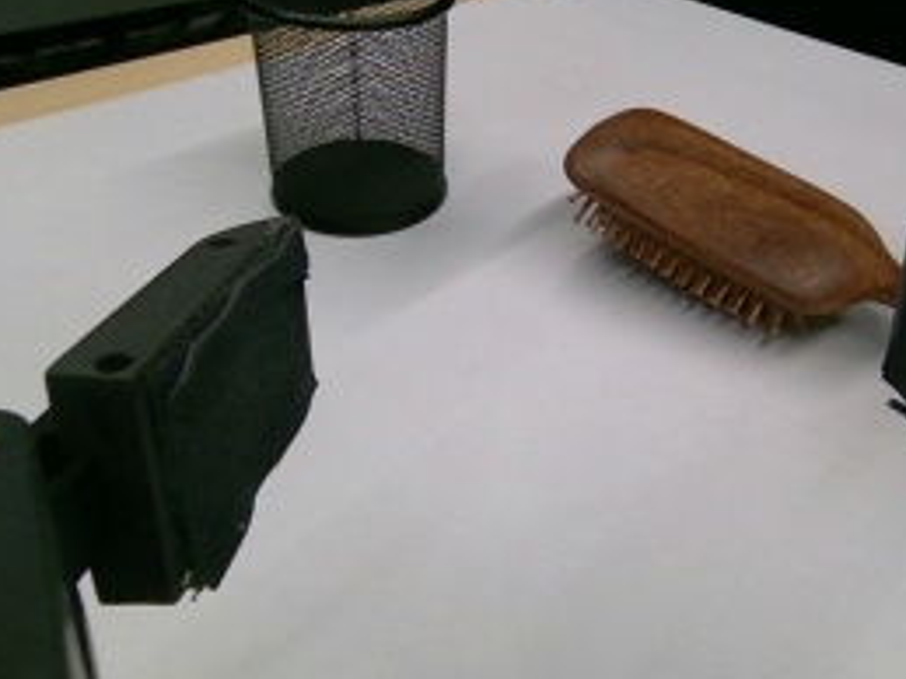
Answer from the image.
A scan reads the image's pixels row by row starting from the bottom. Which does it reach first, the brown wooden hairbrush or the cup?
the brown wooden hairbrush
On a centred gripper, which side is a bumper pad against the brown wooden hairbrush least needed, right or left?
left
Printed on a clear overhead transparency and flipped over, which side of the cup would the brown wooden hairbrush show up on, left or right?
left
